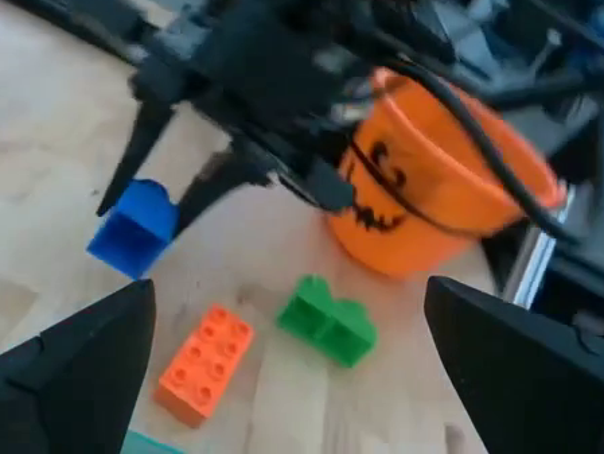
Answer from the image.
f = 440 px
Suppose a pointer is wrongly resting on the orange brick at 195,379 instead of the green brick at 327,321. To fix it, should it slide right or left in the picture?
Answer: Right.
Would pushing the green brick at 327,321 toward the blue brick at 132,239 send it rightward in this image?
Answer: No.
